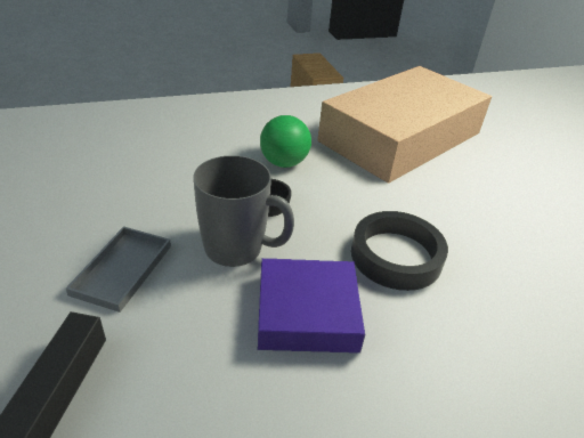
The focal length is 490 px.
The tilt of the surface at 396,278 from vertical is 0°.
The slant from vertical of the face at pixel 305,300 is 90°.
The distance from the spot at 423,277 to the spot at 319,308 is 120mm.
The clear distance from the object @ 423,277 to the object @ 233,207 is 69mm.
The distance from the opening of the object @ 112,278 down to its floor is 8mm.
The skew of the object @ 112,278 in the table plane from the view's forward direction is 14°.
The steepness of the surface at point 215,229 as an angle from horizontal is 87°.
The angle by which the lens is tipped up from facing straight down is 51°.
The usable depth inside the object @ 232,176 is 87mm.
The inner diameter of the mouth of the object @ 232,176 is 71mm.
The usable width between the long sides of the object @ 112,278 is 50mm.
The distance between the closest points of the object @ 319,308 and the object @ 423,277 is 17mm.
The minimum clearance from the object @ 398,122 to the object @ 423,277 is 88mm.
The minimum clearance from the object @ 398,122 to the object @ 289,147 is 44mm.
